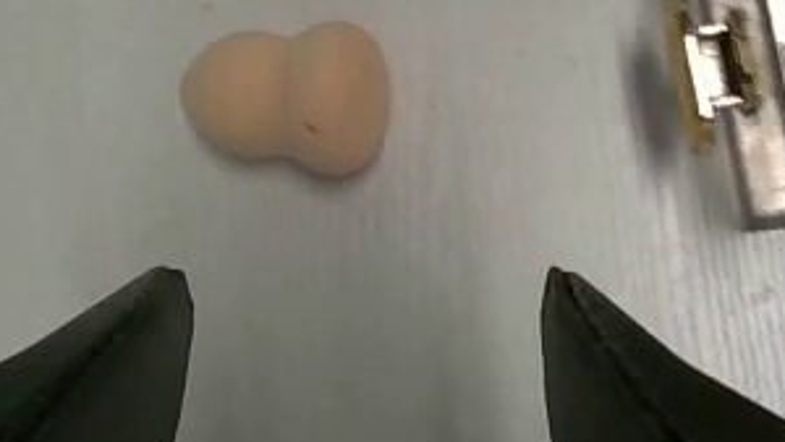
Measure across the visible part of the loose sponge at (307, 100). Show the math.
Real size ≈ 5.4 cm
Edge pixels: (181, 100), (391, 100)
Apparent size = 391 - 181 = 210 px
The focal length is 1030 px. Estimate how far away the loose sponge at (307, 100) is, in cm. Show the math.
Depth = focal length × real size / apparent size = 1030 × 5.4 / 210 = 26.5 cm
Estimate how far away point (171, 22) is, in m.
0.296
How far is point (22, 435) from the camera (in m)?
0.087
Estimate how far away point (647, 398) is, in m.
0.097
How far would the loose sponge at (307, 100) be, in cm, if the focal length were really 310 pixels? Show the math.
Depth = focal length × real size / apparent size = 310 × 5.4 / 210 = 8.0 cm
